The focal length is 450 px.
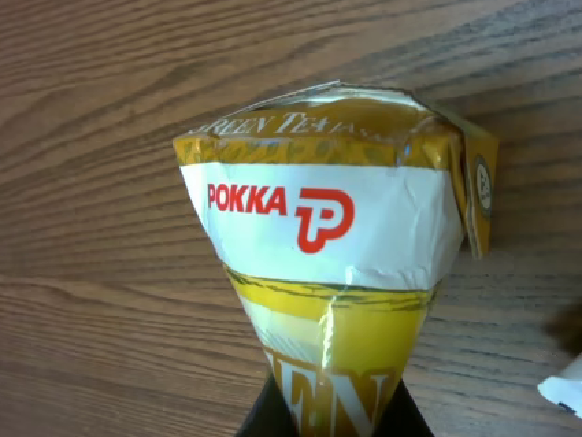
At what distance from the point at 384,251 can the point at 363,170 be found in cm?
1.2

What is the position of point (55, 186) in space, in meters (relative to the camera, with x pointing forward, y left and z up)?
(0.293, 0.147, 0.020)

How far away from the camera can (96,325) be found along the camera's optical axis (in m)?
0.308

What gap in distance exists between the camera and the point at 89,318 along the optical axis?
12.17 inches

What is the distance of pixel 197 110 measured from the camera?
22.8 cm

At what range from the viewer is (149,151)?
24.9 centimetres

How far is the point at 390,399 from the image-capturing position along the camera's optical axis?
6.7 cm

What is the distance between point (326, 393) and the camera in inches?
2.56

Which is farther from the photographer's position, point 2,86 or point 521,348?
point 2,86

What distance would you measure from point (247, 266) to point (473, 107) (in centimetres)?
13.4

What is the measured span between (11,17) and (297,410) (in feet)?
1.000

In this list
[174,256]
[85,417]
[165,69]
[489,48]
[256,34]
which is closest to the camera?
[489,48]

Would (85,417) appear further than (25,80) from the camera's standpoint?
Yes

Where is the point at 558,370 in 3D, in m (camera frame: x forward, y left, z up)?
(0.174, -0.110, -0.063)

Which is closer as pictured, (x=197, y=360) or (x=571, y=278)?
(x=571, y=278)

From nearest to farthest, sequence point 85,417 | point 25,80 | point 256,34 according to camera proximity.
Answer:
point 256,34 → point 25,80 → point 85,417

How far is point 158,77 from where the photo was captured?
0.235 metres

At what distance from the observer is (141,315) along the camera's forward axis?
0.284 meters

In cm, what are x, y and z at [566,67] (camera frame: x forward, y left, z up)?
(14.8, -9.8, 5.4)

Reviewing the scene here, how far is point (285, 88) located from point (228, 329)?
0.445 ft

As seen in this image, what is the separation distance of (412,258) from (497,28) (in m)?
0.135

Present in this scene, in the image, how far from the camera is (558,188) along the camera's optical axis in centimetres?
15.8
